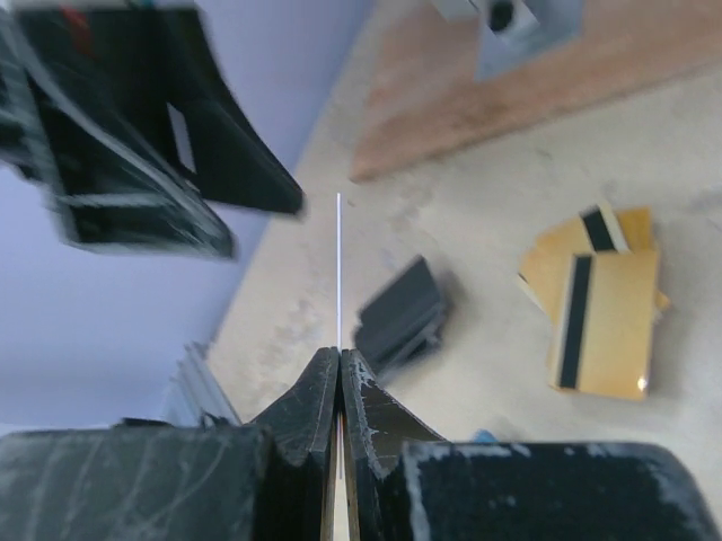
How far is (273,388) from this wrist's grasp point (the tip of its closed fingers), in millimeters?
451

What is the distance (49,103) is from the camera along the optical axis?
19.3 centimetres

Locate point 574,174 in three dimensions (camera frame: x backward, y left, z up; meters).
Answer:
(-0.368, -0.159, 0.072)

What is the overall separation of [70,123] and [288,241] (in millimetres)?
463

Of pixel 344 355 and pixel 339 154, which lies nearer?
pixel 344 355

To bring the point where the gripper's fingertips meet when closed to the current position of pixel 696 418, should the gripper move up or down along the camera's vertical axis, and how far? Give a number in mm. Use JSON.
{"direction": "down", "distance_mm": 51}

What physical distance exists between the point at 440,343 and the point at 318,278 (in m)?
0.212

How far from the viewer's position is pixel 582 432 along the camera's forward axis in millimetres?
302

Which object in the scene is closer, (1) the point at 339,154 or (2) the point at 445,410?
(2) the point at 445,410

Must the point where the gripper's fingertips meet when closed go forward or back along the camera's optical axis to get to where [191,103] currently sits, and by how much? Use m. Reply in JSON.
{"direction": "forward", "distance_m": 0.091}

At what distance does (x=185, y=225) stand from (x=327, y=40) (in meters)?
0.621

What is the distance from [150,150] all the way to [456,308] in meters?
0.281

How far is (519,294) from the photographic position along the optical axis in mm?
369

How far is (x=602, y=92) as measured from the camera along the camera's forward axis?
360 millimetres

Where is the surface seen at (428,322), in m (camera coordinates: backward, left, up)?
(-0.393, -0.053, -0.042)

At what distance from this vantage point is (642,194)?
325 millimetres

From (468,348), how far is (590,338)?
0.363ft

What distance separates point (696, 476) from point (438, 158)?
0.335 m

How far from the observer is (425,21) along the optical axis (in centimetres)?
56.4

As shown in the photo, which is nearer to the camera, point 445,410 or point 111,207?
point 111,207

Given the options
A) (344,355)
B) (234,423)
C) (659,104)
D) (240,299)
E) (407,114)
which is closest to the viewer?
(344,355)

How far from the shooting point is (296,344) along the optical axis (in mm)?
569

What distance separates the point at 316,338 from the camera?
0.541 metres

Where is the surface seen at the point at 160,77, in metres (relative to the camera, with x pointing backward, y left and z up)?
(-0.241, 0.100, 0.096)

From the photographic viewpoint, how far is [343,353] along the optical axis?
134 mm

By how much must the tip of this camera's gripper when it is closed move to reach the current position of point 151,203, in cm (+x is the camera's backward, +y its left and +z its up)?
(-5.5, 8.2, 5.6)

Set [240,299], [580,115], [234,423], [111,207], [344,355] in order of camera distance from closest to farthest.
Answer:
[344,355] → [111,207] → [580,115] → [234,423] → [240,299]
